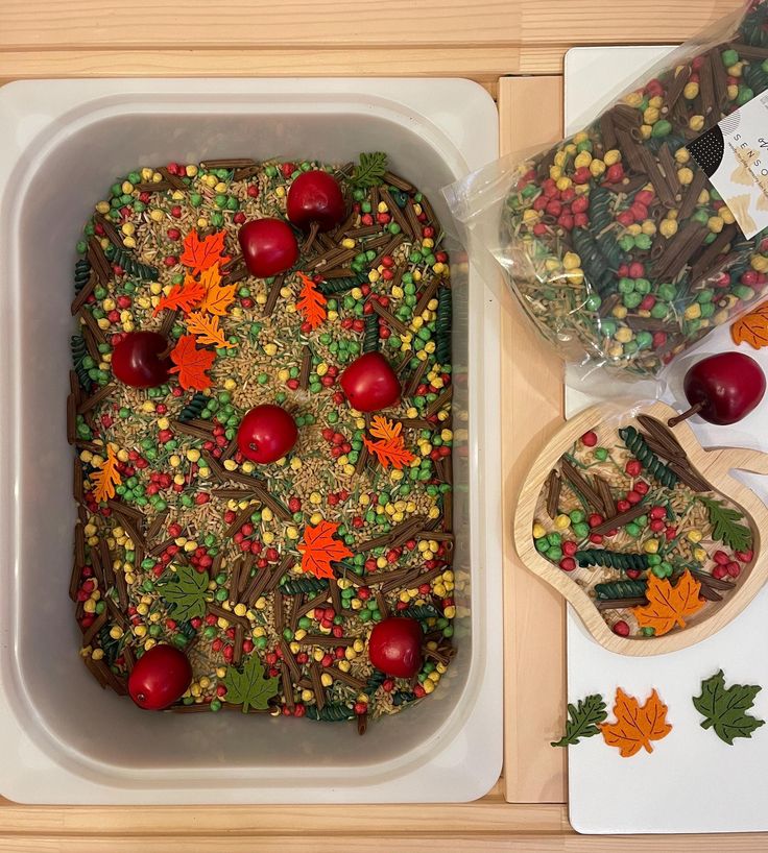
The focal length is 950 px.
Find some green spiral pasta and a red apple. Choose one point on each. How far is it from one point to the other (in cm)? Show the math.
Green spiral pasta: at (612, 559), depth ≈ 57.0 cm
Red apple: at (160, 678), depth ≈ 60.9 cm
Difference across the image ≈ 29.3 cm
Depth difference = 60.9 − 57.0 = 3.9 cm
Total distance = √(difference across the image² + depth difference²) = √(29.3² + 3.9²) = 29.6 cm
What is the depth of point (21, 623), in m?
0.598
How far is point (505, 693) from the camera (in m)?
0.579
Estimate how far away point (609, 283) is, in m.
0.510
